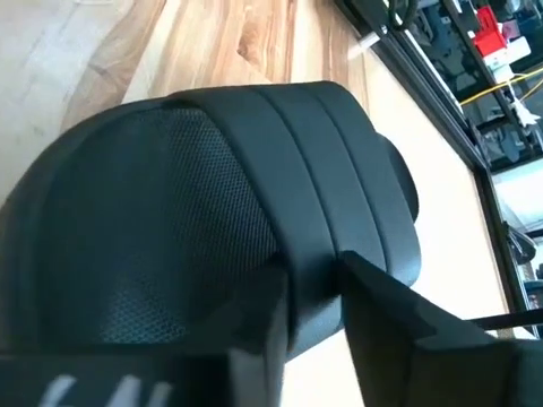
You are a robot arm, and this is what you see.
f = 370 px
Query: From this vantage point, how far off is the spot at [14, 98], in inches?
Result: I'd say 4.5 inches.
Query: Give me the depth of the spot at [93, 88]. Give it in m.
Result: 0.134 meters.
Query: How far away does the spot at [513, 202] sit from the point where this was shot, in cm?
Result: It's roughly 484.2 centimeters from the lens.
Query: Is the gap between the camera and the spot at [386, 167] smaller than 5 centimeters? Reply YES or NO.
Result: NO
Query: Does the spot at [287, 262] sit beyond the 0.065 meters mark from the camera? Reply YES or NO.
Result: YES
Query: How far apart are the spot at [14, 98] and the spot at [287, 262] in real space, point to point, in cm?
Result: Around 9.7 centimeters.
